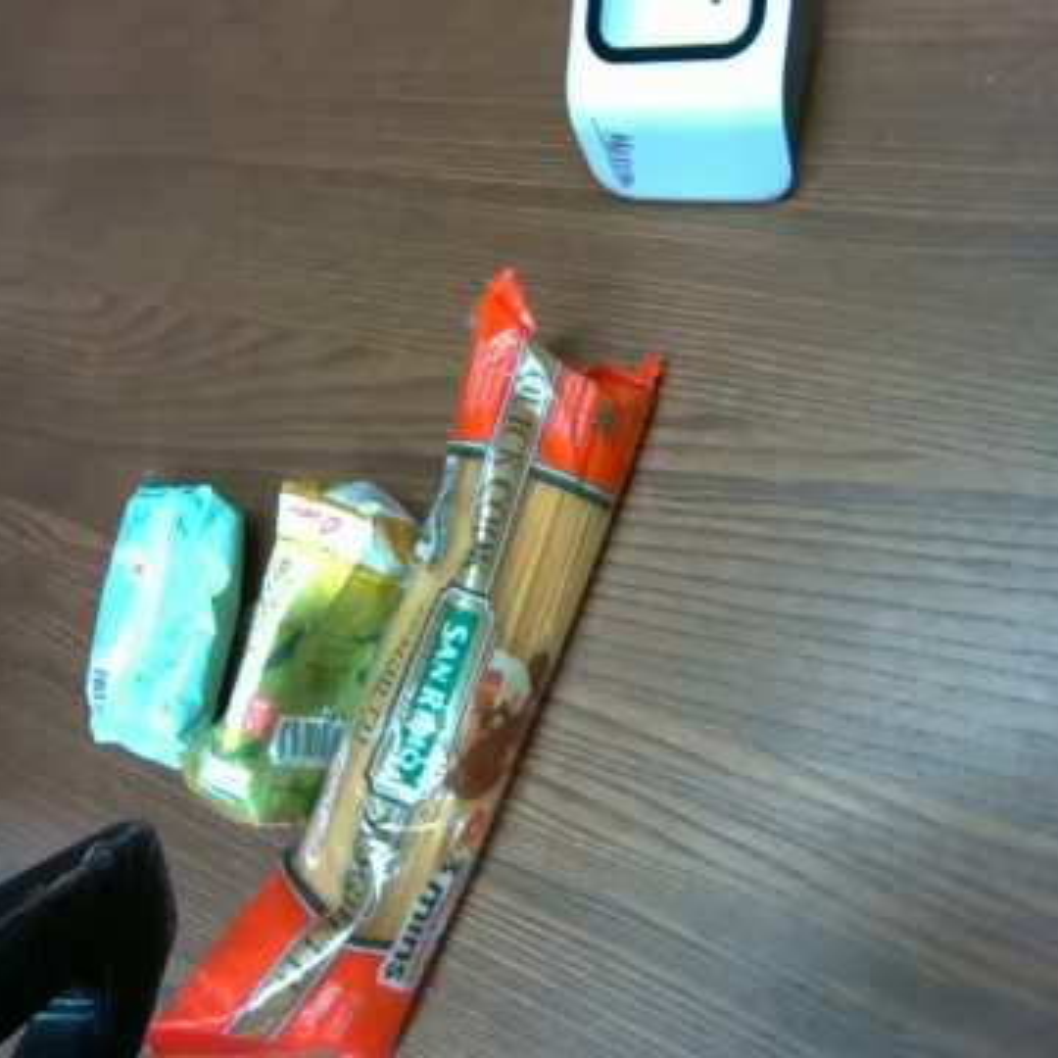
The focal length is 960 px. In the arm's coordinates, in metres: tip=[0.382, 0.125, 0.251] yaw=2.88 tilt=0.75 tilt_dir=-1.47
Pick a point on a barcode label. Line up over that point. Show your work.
Barcode label: pixel (304, 745)
Going straight down, the gripper lands at: (855, 809)
Error right in the picture ≈ -0.208 m
Error up in the picture ≈ 0.021 m
Picture right, in the arm's axes = (cos(yaw), sin(yaw)) = (cos(2.88), sin(2.88)) = (-0.966, 0.259)
Picture up, in the arm's axes = (-sin(yaw), cos(yaw)) = (-0.259, -0.966)
Move = error right × picture right + error up × picture up = -0.208 × (-0.966, 0.259) + 0.021 × (-0.259, -0.966) = (0.195, -0.074) m
Goal = tip + move = (0.382, 0.125) + (0.195, -0.074) = (0.577, 0.051) m
Distance to move = √(0.195² + (-0.074)²) = 0.209 m
Already lined up (within 0.02 m)? 0.209 ≥ 0.02, so no
